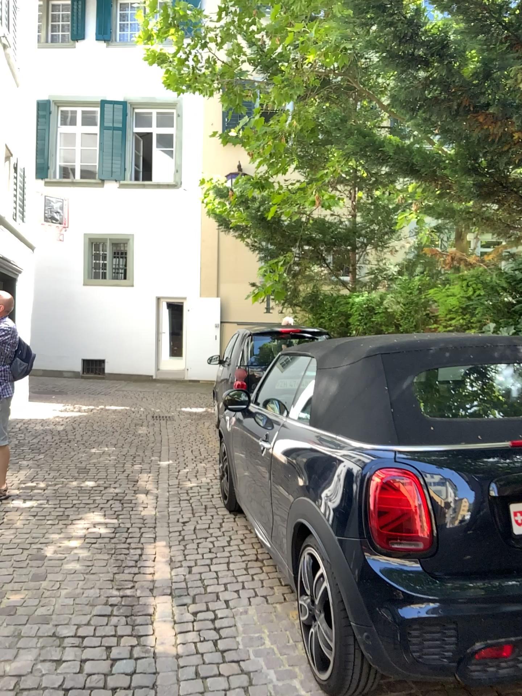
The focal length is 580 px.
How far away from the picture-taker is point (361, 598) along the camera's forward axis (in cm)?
201

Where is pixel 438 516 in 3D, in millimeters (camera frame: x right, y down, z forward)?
(606, 589, 2014)

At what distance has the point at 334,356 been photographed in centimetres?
272

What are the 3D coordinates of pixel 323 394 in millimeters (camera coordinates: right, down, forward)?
(278, 219, 2646)

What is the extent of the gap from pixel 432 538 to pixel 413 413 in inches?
18.9

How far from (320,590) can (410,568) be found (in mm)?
457

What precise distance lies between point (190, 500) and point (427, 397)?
10.3ft

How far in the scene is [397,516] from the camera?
2.02 m

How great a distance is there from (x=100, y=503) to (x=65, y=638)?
7.00ft

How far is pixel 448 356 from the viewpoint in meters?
2.53

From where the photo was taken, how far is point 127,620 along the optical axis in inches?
114

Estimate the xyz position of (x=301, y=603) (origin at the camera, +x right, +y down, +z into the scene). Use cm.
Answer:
(17, 112, 254)

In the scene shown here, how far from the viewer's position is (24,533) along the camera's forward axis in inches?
157

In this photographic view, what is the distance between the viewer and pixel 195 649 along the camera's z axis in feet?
8.69

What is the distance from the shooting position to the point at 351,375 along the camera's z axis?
2588mm

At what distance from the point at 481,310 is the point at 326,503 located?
2.98 metres

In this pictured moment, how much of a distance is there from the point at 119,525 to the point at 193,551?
767mm

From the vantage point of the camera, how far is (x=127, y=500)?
491cm
